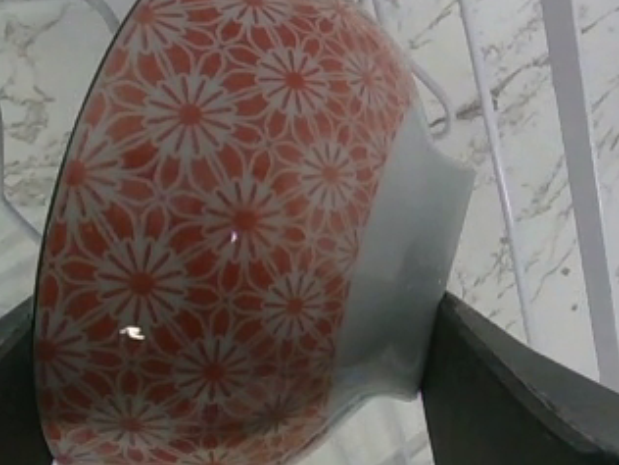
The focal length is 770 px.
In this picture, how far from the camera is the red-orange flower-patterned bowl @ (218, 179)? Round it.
11 cm
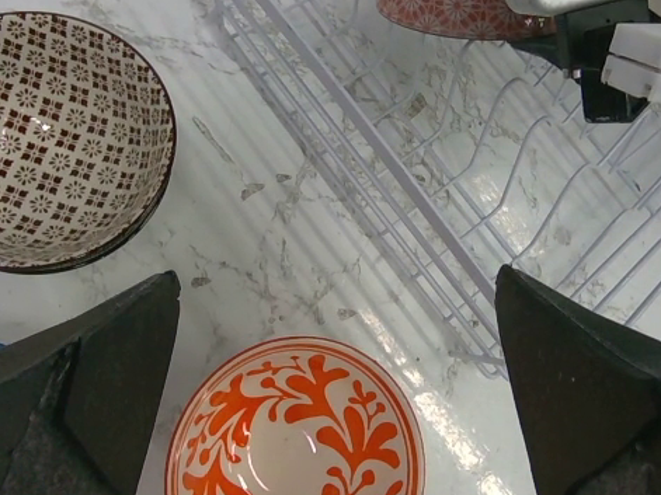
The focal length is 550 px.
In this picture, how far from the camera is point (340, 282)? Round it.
33 cm
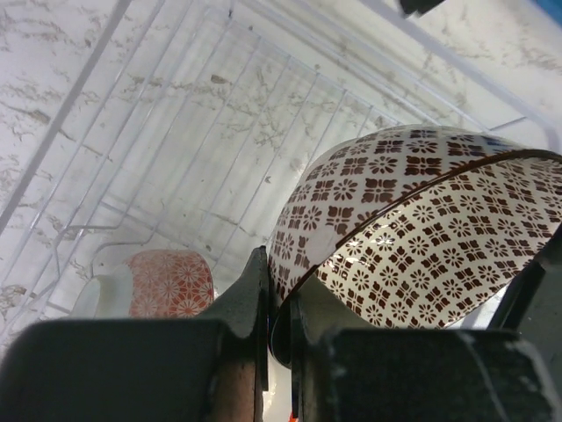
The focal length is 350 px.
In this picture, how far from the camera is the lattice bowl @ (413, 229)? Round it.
17 cm
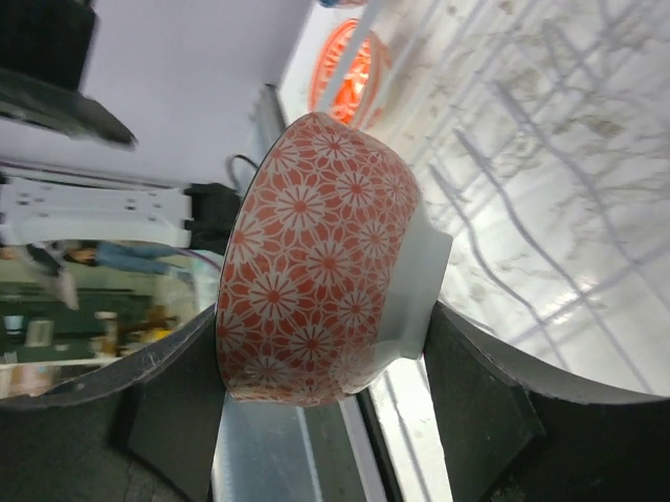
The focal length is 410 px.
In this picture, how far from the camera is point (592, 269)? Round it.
24 cm
